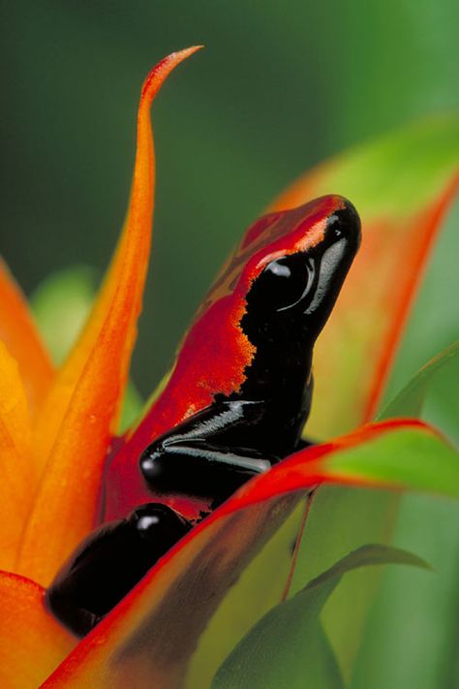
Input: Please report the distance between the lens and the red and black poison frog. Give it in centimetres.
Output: 10.9 centimetres
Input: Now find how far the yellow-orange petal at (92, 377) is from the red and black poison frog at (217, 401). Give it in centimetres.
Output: 1.1 centimetres
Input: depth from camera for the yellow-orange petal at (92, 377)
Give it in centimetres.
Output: 10.3 centimetres
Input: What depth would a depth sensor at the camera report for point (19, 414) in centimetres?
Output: 10.6 centimetres
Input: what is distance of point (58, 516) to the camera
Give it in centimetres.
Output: 10.6 centimetres
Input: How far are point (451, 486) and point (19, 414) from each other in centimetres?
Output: 3.8 centimetres
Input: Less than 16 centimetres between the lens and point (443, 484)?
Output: yes
